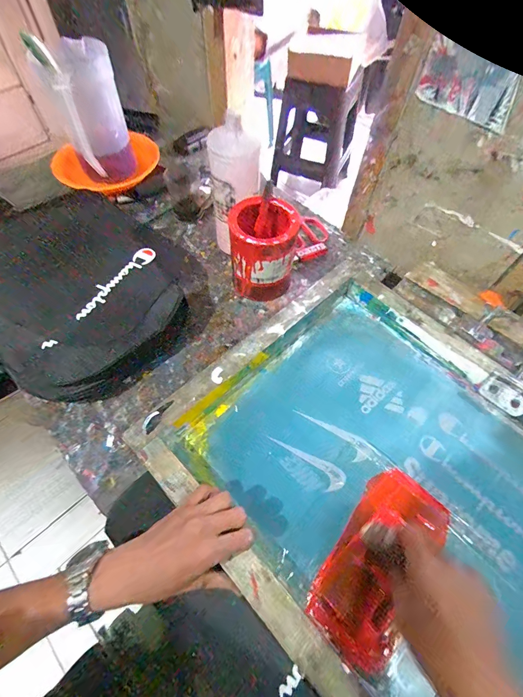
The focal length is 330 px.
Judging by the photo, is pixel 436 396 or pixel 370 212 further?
pixel 370 212

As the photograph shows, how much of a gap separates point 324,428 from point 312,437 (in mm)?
24

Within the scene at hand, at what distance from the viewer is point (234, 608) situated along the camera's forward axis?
1.492 feet

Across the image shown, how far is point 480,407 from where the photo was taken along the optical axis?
1.660 feet

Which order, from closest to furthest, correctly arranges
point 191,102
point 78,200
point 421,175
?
point 421,175
point 78,200
point 191,102

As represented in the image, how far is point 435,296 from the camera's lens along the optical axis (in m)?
0.61

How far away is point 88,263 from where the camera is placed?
743mm

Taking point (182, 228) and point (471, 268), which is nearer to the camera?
point (471, 268)

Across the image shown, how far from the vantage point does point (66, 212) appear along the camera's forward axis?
67.2cm

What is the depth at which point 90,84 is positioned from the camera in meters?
0.64

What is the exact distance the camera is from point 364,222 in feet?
2.45

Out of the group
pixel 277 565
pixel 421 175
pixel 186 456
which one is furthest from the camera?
pixel 421 175

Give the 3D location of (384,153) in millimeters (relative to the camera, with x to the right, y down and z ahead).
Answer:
(229, -366, 618)

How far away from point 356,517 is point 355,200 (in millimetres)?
628

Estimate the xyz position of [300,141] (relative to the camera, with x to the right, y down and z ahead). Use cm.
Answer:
(22.6, -118.4, 188.9)

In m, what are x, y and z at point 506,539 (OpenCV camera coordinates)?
(0.310, 0.242, 0.418)

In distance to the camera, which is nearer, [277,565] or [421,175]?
[277,565]

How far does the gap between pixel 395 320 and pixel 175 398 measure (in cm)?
37.5

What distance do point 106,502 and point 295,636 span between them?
0.891ft

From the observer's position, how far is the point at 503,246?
1.858 ft

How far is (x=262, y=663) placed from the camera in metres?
0.42

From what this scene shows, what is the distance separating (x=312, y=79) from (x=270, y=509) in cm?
170.4

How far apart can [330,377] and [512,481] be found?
28.2cm
